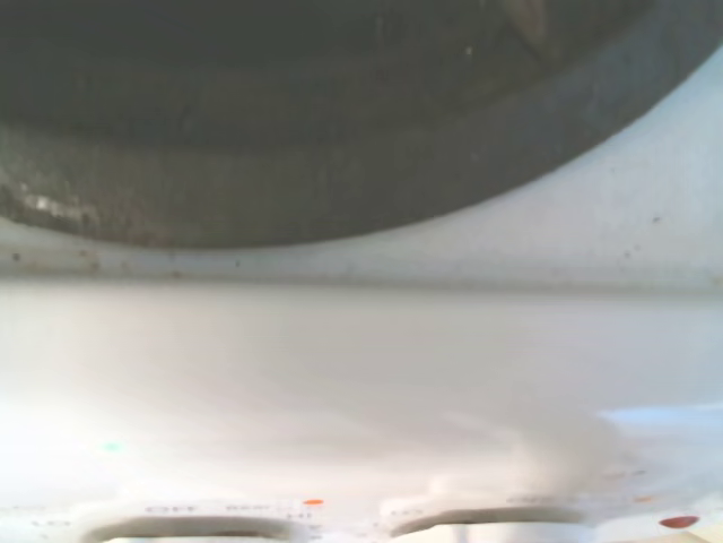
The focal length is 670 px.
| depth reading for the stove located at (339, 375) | 10.3 centimeters |
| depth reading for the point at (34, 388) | 9.4 centimeters |
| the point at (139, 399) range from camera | 9.8 centimeters |
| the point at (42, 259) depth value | 10.2 centimeters |
